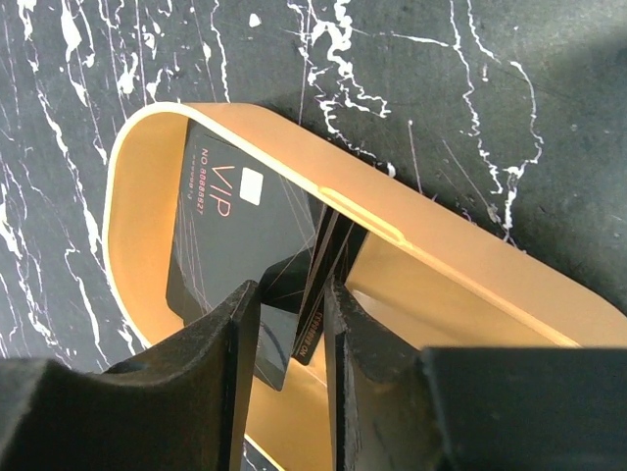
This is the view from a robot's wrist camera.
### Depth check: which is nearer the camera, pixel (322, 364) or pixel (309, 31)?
pixel (309, 31)

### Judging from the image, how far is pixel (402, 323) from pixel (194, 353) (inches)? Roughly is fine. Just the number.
3

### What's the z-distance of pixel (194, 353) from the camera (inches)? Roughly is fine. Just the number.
3

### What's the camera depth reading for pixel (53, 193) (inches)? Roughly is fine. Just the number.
11

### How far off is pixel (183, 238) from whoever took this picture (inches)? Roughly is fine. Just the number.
7

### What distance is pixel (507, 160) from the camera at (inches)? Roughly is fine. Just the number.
5

